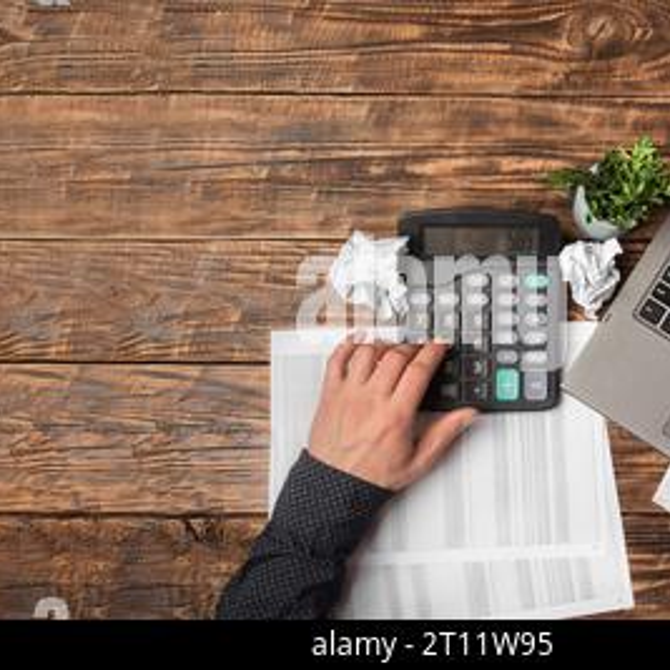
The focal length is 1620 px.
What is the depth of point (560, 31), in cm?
144.2
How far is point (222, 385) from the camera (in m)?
1.387
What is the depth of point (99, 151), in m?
1.419
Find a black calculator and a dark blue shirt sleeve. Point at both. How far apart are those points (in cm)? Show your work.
Black calculator: at (488, 304), depth: about 138.4 cm
Dark blue shirt sleeve: at (304, 545), depth: about 133.1 cm
Offset in the image plane: about 25.1 cm
Depth offset = 138.4 - 133.1 = 5.3 cm
Total distance = sqrt(offset in the image plane^2 + depth offset^2) = sqrt(25.1^2 + 5.3^2) = 25.7 cm
